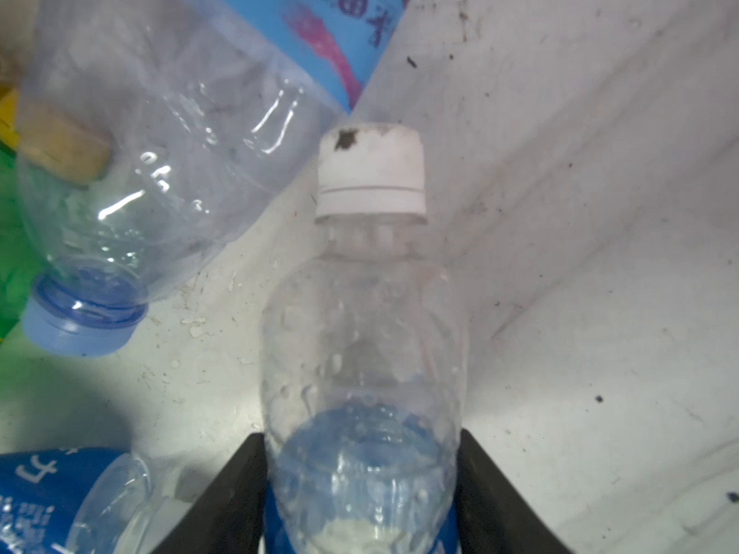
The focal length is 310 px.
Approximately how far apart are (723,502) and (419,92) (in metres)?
0.187

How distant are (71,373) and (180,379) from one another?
5.3 centimetres

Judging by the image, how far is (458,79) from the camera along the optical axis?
0.357ft

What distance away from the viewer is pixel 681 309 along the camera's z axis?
11.8 cm

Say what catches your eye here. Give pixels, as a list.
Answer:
- white-capped bottle (364, 312)

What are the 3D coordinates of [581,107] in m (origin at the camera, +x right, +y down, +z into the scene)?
(0.072, -0.055, 0.108)

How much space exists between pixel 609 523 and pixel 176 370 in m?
0.190

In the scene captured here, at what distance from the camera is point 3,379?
0.140 m

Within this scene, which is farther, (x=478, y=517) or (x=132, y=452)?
(x=132, y=452)

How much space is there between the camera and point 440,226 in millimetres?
118

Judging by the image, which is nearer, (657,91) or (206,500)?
(206,500)

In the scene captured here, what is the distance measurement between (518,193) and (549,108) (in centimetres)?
2.8

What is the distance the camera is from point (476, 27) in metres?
0.106

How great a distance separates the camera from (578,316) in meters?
0.120

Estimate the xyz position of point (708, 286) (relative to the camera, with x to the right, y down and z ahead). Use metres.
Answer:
(0.120, 0.003, 0.116)

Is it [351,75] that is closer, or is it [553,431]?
[351,75]

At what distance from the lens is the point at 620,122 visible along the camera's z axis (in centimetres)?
10.9

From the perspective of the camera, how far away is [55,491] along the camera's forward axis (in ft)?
0.365
